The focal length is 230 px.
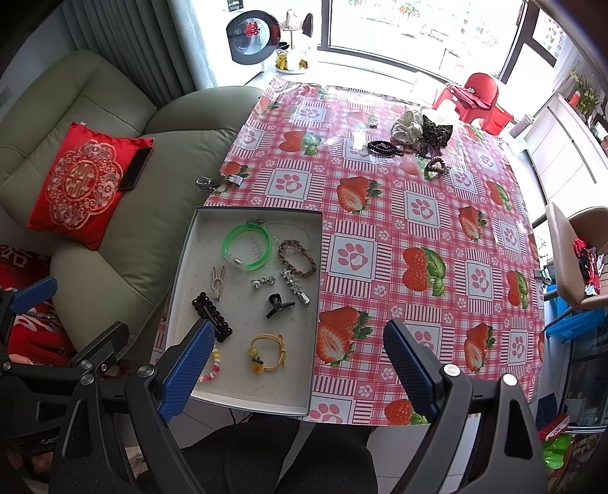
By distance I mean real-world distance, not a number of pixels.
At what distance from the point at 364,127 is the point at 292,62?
69.09 inches

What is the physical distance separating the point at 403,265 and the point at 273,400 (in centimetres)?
28.1

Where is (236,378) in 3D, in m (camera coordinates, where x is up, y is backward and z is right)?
(-0.165, -0.288, -0.086)

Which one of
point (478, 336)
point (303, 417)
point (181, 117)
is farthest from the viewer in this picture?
point (181, 117)

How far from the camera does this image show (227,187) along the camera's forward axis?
415mm

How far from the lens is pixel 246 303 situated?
0.326 metres

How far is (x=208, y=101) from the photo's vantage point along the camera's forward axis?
0.618 metres

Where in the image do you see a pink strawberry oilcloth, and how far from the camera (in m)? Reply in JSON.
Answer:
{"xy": [417, 235], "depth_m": 0.366}

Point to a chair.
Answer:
[569, 252]

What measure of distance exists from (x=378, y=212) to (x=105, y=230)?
720 mm

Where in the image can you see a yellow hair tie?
(265, 355)

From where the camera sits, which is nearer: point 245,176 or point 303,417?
point 303,417

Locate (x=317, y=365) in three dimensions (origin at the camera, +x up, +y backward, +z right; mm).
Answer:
(-146, -298, 27)

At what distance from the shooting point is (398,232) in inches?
14.52

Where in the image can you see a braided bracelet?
(296, 255)

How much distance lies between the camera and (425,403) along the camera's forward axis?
65mm

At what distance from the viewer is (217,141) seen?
0.573 meters

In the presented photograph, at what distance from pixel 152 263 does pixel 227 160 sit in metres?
0.296

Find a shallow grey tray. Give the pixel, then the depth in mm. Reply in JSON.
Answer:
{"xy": [182, 266], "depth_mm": 327}

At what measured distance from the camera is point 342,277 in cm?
34.3

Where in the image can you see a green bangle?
[247, 246]

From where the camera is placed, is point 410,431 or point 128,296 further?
point 410,431

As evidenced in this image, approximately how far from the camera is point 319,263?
13.57 inches
